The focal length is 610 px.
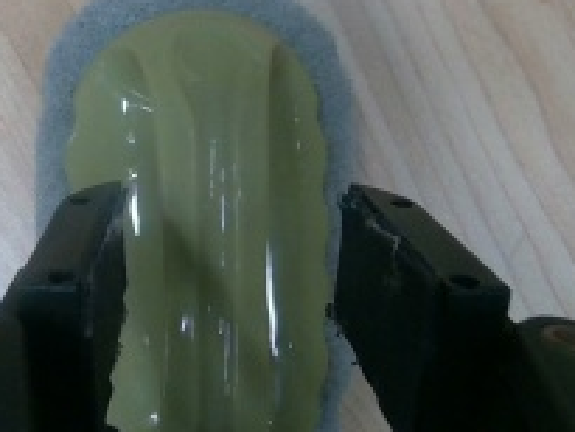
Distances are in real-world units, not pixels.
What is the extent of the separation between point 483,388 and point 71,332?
52 millimetres

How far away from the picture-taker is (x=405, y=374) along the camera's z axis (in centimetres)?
8.5

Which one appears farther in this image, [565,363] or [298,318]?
[298,318]

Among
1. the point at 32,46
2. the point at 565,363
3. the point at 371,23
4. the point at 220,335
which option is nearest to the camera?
the point at 565,363

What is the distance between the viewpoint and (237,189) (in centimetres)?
12.6

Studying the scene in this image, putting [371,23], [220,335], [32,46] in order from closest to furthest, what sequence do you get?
[220,335] → [32,46] → [371,23]

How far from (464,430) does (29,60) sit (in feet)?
0.450

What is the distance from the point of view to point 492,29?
18.8cm

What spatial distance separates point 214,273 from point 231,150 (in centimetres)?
2.6

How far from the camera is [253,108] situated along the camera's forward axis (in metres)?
0.129

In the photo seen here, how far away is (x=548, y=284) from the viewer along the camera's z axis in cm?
19.6

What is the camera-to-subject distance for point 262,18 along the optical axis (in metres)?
0.146

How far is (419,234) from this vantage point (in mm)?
91

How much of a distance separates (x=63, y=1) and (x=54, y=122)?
0.114 feet

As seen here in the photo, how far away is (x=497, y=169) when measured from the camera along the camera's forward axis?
0.190 metres

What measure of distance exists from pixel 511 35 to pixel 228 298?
120mm

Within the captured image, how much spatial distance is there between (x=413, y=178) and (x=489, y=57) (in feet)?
0.135

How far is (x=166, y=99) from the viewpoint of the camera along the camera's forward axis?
12.4 cm

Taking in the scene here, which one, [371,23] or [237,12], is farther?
[371,23]

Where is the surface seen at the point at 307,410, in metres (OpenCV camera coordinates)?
(0.004, 0.044, 0.141)

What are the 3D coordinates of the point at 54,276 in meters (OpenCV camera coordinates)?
(-0.029, 0.008, 0.073)

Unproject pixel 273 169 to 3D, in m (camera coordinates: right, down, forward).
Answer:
(-0.004, -0.010, 0.135)

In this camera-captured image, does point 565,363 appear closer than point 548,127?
Yes
